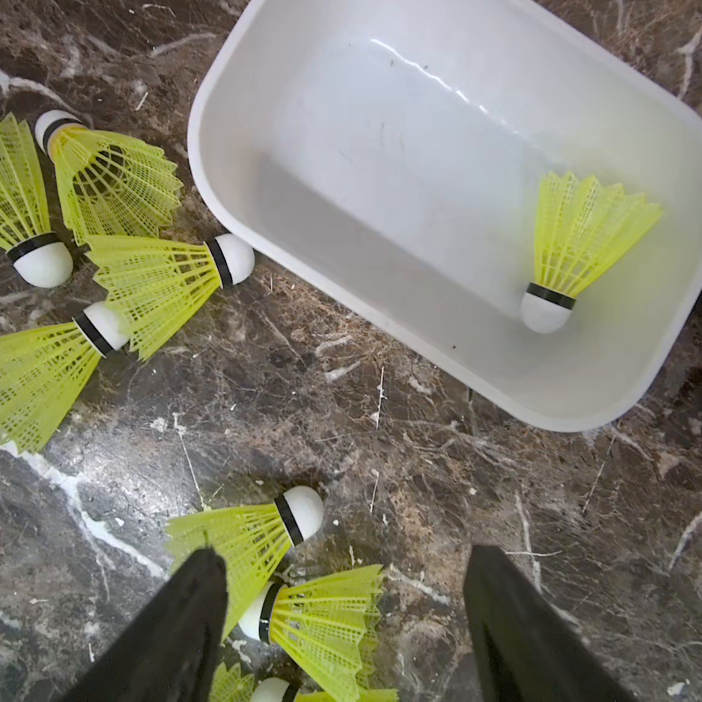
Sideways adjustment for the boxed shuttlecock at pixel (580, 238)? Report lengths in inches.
4.9 inches to the right, approximately.
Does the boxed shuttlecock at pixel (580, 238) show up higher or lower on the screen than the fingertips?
In the picture, the boxed shuttlecock at pixel (580, 238) appears higher than the fingertips.
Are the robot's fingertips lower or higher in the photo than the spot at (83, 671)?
In the photo, the robot's fingertips appear higher than the spot at (83, 671).
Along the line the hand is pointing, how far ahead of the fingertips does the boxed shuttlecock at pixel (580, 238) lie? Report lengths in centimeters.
15.6 centimeters from the fingertips.
